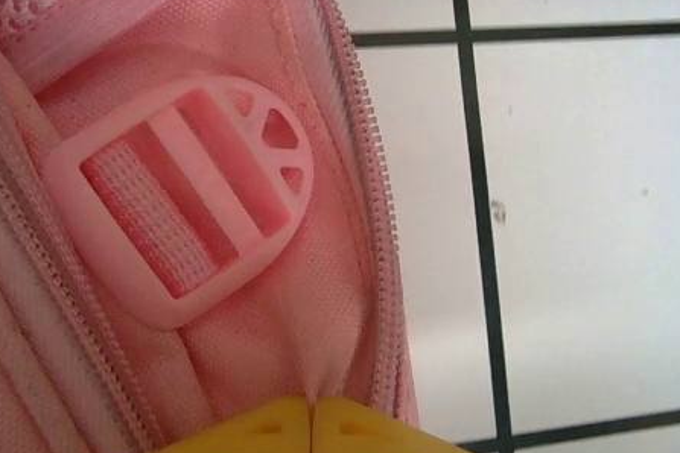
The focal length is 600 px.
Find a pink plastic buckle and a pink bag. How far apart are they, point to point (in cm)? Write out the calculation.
Pink plastic buckle: at (181, 190), depth ≈ 10.6 cm
Pink bag: at (108, 218), depth ≈ 10.4 cm
Gap in the image plane ≈ 1.3 cm
Depth gap = 10.6 - 10.4 = 0.2 cm
Total distance = √(gap in the image plane² + depth gap²) = √(1.3² + 0.2²) = 1.3 cm
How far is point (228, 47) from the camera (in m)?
0.114
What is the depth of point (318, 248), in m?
0.111
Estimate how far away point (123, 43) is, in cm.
11.0
